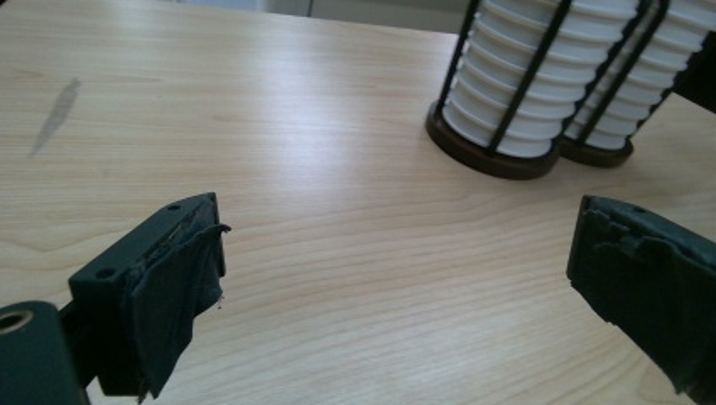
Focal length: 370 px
what is distance of the surface at (93, 149) to the camera
Roughly is fine. Spell it out.
Answer:
twenty centimetres
Does the surface at (666, 264) lie beyond 10 centimetres of the camera?
Answer:
no
In this photo, does the surface at (367, 264) lie less than 40 centimetres from the point the shot was taken from?
Answer:
yes
The surface at (223, 152) or the surface at (144, 61), which one's closer?
Answer:
the surface at (223, 152)
Depth of the surface at (546, 36) from the viewer? Roughly is fine. Spell it out.
Answer:
twenty centimetres
From this vantage point, how far off is the surface at (276, 85)? Roughly is fine. Spell it out.
Answer:
thirty centimetres
